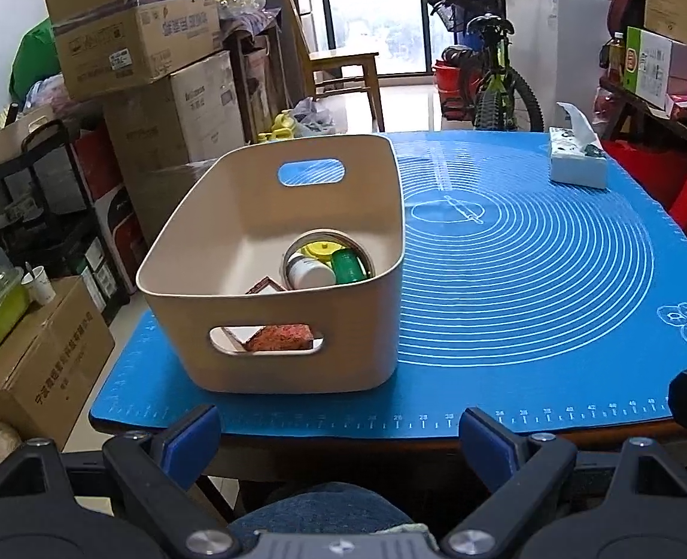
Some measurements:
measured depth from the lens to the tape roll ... 17.3 inches.
